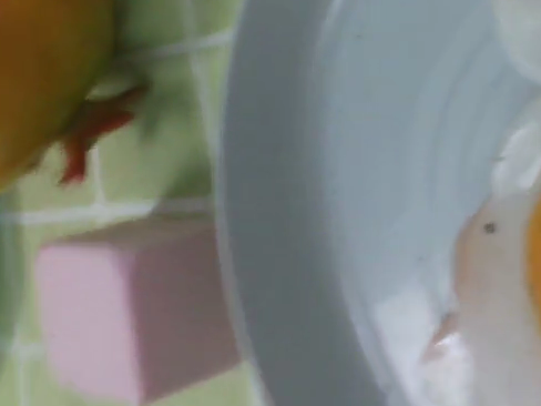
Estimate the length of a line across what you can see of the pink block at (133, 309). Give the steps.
Physical size ~ 4.1 cm
Opposite edges: (117, 225), (152, 401)
Size in the image = sqrt((152 - 117)**2 + (401 - 225)**2) = 179 px
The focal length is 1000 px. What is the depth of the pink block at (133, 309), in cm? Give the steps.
Depth = focal length * physical size / size in the image = 1000 * 4.1 / 179 = 22.9 cm
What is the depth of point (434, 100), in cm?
20.1
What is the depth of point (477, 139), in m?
0.196
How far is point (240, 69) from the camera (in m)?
0.209
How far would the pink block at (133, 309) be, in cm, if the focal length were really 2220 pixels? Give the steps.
Depth = focal length * physical size / size in the image = 2220 * 4.1 / 179 = 50.8 cm
